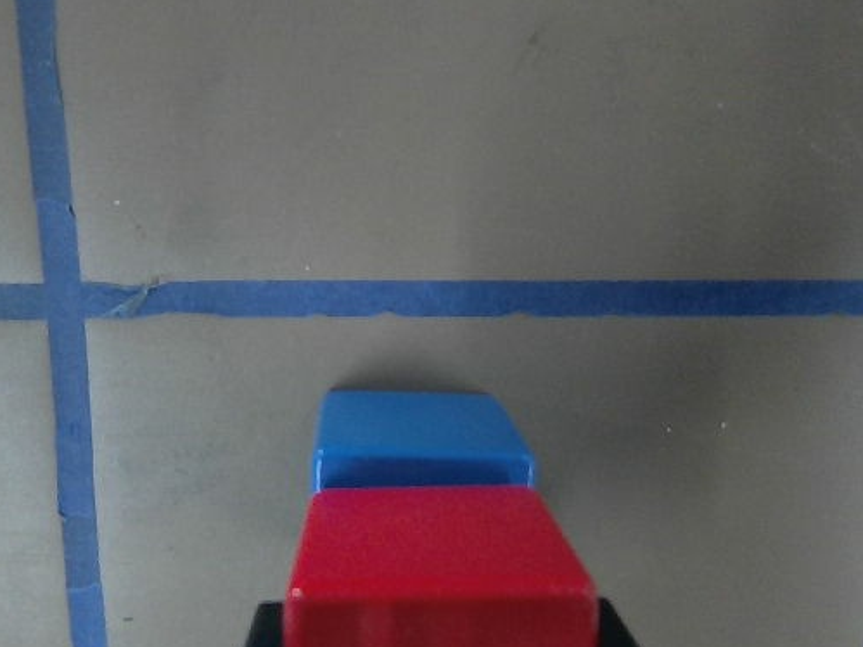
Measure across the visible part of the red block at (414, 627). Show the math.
Actual span ≈ 5.2 cm
Opposite edges: (284, 627), (595, 627)
Apparent span = 595 − 284 = 311 px
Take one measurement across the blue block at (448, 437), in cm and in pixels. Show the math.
Actual span ≈ 4.7 cm
Opposite edges: (317, 441), (520, 436)
Apparent span = √((520 − 317)² + (441 − 436)²) = 203 px
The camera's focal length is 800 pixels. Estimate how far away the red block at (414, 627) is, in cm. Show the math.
Distance = focal length × actual span / apparent span = 800 × 5.2 / 311 = 13.4 cm
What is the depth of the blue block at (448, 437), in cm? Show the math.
Distance = focal length × actual span / apparent span = 800 × 4.7 / 203 = 18.5 cm
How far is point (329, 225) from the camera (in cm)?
21.2
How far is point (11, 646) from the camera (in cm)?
23.8
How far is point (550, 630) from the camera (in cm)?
13.3
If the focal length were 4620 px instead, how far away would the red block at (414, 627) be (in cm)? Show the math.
Distance = focal length × actual span / apparent span = 4620 × 5.2 / 311 = 77.2 cm
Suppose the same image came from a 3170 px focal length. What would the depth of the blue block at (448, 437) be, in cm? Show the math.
Distance = focal length × actual span / apparent span = 3170 × 4.7 / 203 = 73.4 cm
